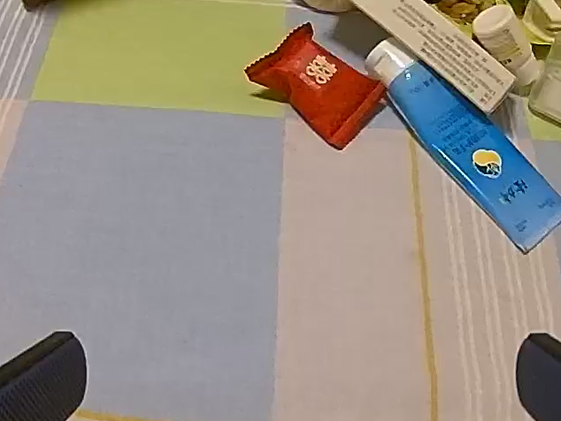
To get the white cap at column 388, row 57 out of the picture by the longest sideways route, do I slide it right or left? Left
If the red candy wrapper tows the blue tube behind it, which way is the pair heading in the image, right or left? Left
Pushing the red candy wrapper away from the blue tube: left or right, camera view? Left
Of right or left, which half of the picture lacks the white cap at column 388, row 57? Left
